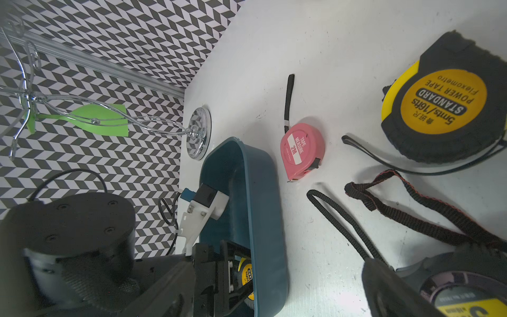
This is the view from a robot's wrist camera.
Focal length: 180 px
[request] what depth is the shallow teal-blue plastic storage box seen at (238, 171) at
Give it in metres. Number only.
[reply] 0.343
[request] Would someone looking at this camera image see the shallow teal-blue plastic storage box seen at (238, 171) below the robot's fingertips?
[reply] No
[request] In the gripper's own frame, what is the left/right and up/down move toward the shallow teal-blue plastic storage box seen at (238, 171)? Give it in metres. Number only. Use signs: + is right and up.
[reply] (-0.052, -0.075)
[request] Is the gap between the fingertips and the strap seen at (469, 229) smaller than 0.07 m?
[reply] No
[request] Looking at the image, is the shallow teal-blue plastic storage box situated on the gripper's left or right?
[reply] left
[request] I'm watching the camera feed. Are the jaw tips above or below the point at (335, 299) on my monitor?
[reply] Above
